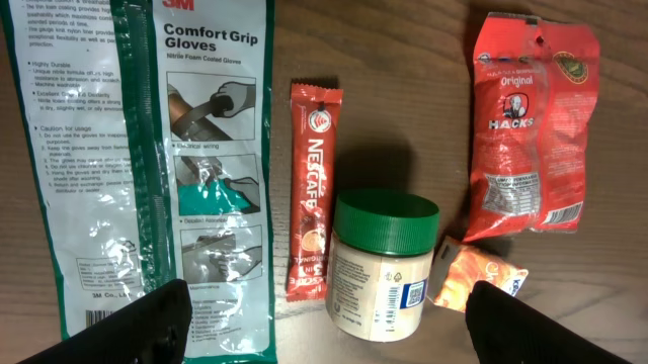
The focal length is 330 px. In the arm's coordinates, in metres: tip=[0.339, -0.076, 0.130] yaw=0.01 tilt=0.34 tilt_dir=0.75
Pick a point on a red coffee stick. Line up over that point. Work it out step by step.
Red coffee stick: pixel (311, 192)
Spot straight below the gripper: (274, 186)
Gap right in the picture ≈ 0.023 m
Gap up in the picture ≈ -0.003 m
Picture right, in the arm's axes = (cos(yaw), sin(yaw)) = (cos(0.01), sin(0.01)) = (1.000, 0.010)
Picture up, in the arm's axes = (-sin(yaw), cos(yaw)) = (-0.010, 1.000)
Move = gap right · picture right + gap up · picture up = 0.023 · (1.000, 0.010) + (-0.003) · (-0.010, 1.000) = (0.023, -0.003) m
Goal = tip + move = (0.339, -0.076) + (0.023, -0.003) = (0.362, -0.079) m
Distance to move = √(0.023² + (-0.003)²) = 0.023 m
Lined up to begin with (within 0.02 m)? 0.023 ≥ 0.02, so no
